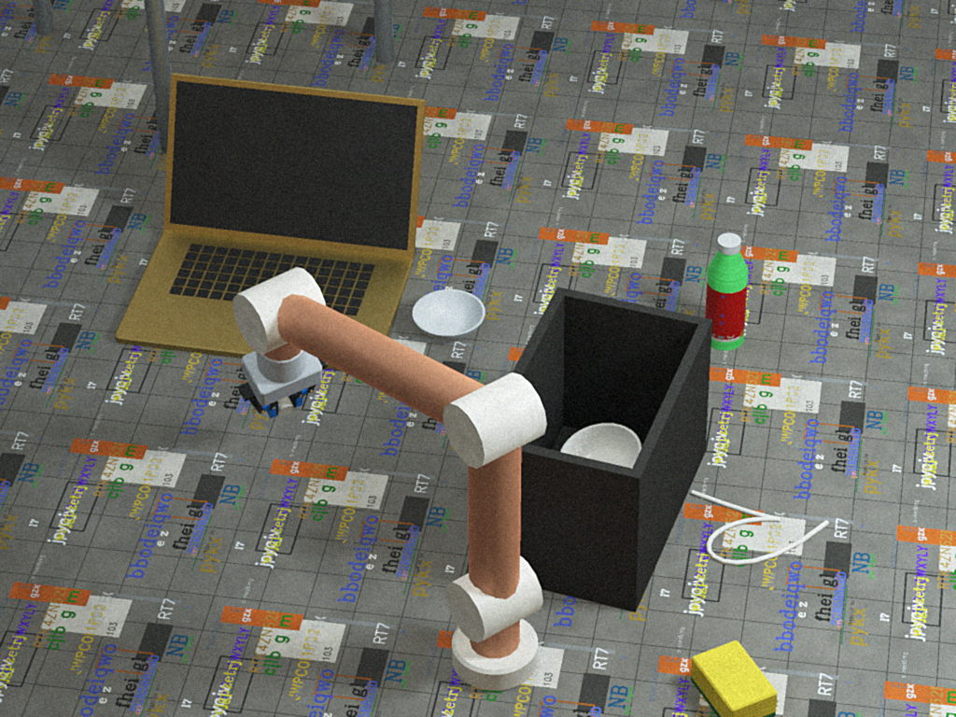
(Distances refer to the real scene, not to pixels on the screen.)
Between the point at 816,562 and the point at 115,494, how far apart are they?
0.88 metres

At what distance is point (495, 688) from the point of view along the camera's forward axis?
10.475 ft

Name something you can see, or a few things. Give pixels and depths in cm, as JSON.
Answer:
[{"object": "bottle", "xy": [727, 294], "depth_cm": 359.3}, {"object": "bowl", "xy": [448, 314], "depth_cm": 371.6}]

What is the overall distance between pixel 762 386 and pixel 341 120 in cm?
68.9

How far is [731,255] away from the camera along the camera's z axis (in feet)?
11.71

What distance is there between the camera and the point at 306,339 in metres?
3.17

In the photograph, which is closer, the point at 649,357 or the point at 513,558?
the point at 513,558

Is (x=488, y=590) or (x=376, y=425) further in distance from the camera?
(x=376, y=425)

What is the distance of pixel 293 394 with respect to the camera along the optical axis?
3429 mm

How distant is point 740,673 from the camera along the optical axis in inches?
124.43

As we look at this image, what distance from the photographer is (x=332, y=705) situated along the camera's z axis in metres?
3.19

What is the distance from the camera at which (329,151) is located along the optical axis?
378.5 cm

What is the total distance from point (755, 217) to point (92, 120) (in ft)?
3.27

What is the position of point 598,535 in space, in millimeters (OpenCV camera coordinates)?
(142, 208, 3231)

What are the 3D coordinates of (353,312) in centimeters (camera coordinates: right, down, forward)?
(-16.8, -6.2, 370.9)

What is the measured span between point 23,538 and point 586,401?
0.73 metres

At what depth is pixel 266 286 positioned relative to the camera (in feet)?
10.58

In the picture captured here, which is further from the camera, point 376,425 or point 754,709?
point 376,425
